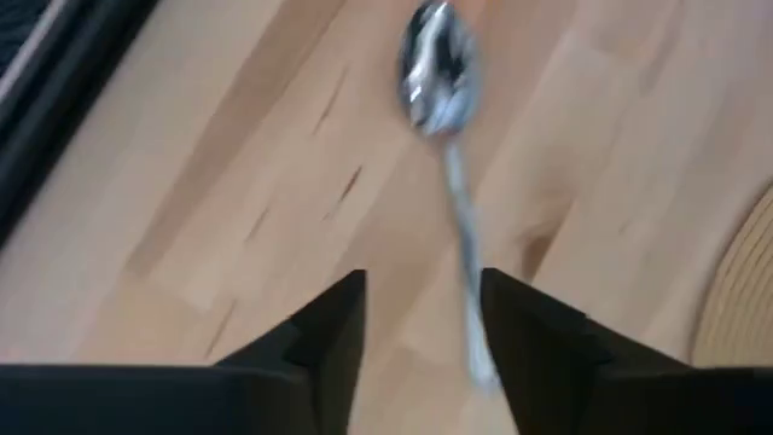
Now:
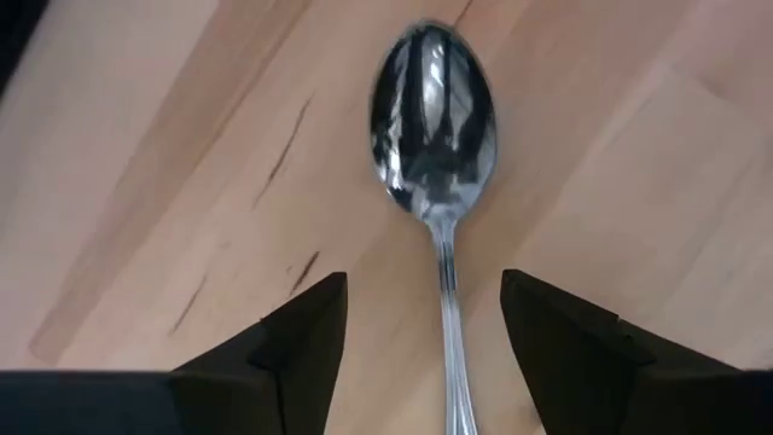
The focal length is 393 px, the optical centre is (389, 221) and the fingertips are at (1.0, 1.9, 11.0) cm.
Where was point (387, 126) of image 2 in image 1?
[409, 74]
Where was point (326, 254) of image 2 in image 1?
[367, 166]
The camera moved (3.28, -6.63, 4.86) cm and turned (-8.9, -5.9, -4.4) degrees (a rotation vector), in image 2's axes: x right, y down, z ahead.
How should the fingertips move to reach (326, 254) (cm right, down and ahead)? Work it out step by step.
Match in image 1: (367, 166)
Lens distortion: small
Corrected for the turn = (367, 166) rotated by (8.9, 5.9, 4.4) degrees = (414, 102)
Shift in y = 102 - 254 = -152 px
Pixels from centre = 102 - 221 = -119 px
Depth = (focal length * move down - pixels from centre * move ahead) / shift = (393 * (-6.63) - (-119) * 4.86) / (-152) = (-2605.59 - (-578.34)) / (-152) = -2027.25 / (-152) = 13.3 cm
Right of the camera = (x - centre x) * depth / focal length = (326 - 389) * 13.3 / 393 = -2.1 cm
Down from the camera = (y - centre y) * depth / focal length = (254 - 221) * 13.3 / 393 = 1.1 cm
Offset = (right, down, depth) - fingertips = (-2.1, 1.1, 13.3) - (1.0, 1.9, 11.0) = (-3.1, -0.8, 2.3) cm
Between the fingers? no
